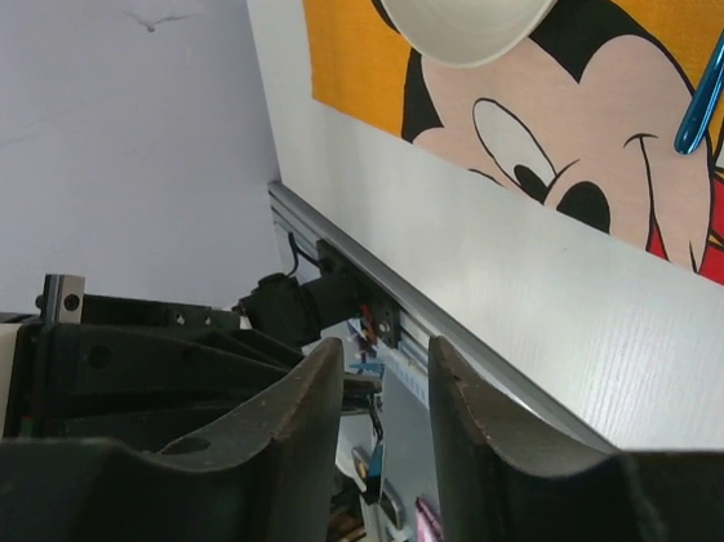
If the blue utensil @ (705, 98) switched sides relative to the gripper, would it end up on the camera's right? no
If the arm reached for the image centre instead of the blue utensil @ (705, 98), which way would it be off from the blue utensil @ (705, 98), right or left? left
